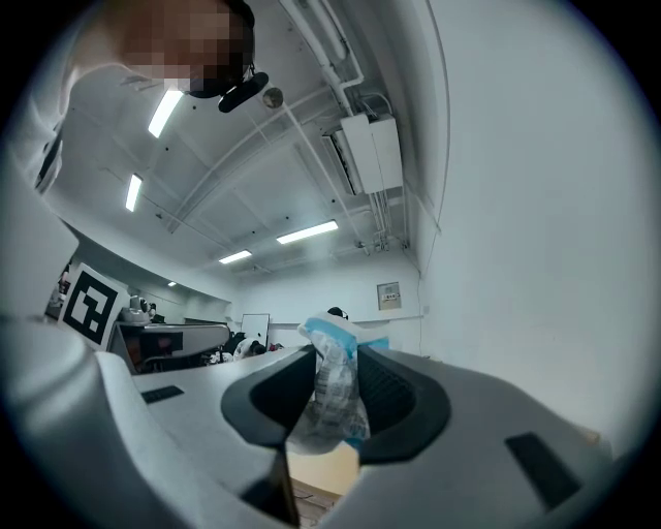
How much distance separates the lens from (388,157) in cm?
150.6

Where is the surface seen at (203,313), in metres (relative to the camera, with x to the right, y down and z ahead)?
(-5.791, 2.042, 5.708)

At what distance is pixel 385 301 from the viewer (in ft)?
10.259

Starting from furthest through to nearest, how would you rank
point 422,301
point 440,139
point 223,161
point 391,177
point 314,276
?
point 314,276, point 422,301, point 223,161, point 391,177, point 440,139

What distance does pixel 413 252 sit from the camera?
325.0 centimetres

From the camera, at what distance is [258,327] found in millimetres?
4127

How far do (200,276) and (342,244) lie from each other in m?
4.661

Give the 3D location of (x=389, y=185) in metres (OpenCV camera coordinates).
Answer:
(0.746, -1.084, 1.840)

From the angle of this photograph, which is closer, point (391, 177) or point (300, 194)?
point (391, 177)

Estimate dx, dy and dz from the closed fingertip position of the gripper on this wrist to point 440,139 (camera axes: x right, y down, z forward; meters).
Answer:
(0.774, -0.968, 0.687)

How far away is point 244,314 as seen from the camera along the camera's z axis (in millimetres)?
4555

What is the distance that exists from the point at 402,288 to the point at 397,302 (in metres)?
0.301

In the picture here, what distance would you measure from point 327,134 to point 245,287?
5.383 meters

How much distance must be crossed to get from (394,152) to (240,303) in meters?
5.940

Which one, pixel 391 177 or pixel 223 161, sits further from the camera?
pixel 223 161

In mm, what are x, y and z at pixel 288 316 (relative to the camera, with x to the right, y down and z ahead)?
(-1190, 1308, 4022)

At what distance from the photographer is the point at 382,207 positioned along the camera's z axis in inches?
99.96

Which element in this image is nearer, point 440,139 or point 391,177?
point 440,139

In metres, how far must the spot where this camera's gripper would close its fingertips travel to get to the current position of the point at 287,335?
4.369

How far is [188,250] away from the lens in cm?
393.9

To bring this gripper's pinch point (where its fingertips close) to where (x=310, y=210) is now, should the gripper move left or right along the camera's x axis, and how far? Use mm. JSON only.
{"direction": "left", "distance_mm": 448}

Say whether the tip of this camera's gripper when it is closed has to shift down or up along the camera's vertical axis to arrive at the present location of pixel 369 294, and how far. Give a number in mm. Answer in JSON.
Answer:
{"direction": "down", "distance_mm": 534}

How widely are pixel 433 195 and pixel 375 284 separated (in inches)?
88.17

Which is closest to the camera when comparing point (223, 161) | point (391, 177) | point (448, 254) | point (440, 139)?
point (440, 139)

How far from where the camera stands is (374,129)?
1242mm

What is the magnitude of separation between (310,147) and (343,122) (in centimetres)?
47.5

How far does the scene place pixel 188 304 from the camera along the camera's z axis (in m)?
6.727
